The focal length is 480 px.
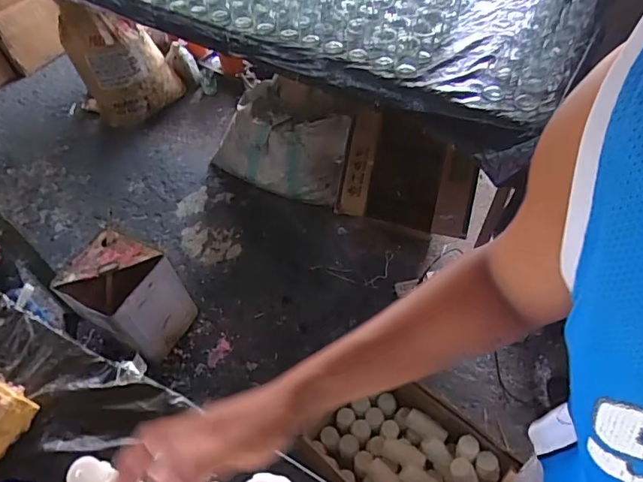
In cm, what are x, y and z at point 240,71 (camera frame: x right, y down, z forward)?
(-33.8, -71.2, 204.0)

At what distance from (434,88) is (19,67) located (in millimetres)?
2041

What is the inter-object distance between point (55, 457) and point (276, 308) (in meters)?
0.938

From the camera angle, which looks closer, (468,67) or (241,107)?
(468,67)

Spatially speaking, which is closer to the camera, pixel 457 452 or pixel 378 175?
pixel 457 452

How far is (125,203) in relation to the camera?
184.3 centimetres

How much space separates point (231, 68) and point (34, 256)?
1111 mm

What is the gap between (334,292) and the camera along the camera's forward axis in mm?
1603

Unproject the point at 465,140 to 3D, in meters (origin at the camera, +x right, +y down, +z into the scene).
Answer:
(0.345, -0.242, 1.141)

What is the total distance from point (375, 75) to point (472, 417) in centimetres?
97.1

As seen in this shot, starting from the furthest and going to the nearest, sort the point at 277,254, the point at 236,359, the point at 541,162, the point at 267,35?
1. the point at 277,254
2. the point at 236,359
3. the point at 267,35
4. the point at 541,162

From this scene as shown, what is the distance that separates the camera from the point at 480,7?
1374mm

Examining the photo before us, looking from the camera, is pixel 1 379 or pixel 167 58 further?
pixel 167 58

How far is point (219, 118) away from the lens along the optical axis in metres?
2.084

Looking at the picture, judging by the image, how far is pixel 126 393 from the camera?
70.3 cm

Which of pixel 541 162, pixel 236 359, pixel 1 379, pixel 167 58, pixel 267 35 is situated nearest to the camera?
pixel 541 162

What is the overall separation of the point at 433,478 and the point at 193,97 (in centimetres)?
175.7

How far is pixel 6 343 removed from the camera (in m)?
0.775

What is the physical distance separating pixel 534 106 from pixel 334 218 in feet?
2.653

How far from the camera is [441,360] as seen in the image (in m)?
0.461

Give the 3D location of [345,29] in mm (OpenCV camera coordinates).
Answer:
(63, -551, 1255)

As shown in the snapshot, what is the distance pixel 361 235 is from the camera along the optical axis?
1.711m

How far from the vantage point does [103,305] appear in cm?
141.2
